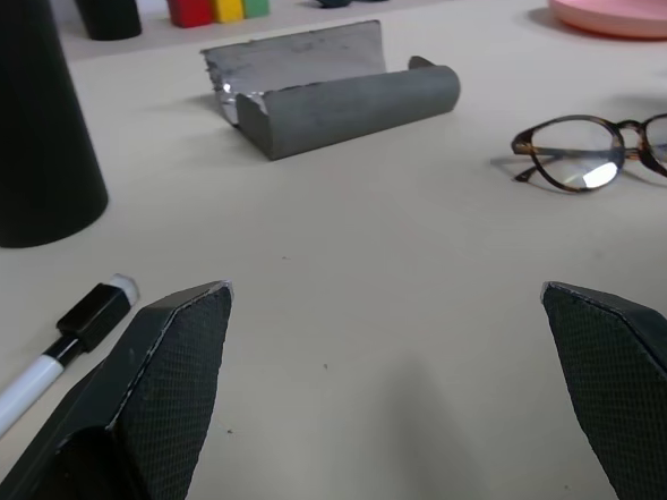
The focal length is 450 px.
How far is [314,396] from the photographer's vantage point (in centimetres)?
14.1

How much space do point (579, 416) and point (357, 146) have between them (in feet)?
0.75

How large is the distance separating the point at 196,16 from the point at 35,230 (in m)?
0.46

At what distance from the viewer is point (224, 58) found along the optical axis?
328mm

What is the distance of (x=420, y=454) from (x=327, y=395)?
3.3 centimetres

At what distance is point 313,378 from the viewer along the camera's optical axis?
146 millimetres

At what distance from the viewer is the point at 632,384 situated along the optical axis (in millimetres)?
68

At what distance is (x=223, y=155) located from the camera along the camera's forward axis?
28.2 centimetres

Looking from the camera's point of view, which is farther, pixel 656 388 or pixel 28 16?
pixel 28 16

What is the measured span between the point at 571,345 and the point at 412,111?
0.25 metres

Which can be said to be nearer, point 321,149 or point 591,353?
point 591,353

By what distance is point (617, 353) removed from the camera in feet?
0.23

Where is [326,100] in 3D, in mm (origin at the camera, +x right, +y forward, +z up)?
(-4, 277, 92)

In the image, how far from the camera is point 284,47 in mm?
345

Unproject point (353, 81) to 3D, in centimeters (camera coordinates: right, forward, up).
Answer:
(1.3, 28.6, 10.7)

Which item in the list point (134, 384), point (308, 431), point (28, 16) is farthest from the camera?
point (28, 16)

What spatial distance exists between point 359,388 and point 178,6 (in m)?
0.57

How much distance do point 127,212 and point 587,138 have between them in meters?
0.28

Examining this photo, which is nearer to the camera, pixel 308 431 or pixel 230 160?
pixel 308 431

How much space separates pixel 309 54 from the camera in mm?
356

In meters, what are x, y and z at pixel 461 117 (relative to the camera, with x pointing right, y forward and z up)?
(0.093, 0.322, 0.096)

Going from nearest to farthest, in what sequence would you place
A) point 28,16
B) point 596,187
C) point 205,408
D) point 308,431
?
point 205,408 < point 308,431 < point 28,16 < point 596,187

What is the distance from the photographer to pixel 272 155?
0.895 feet
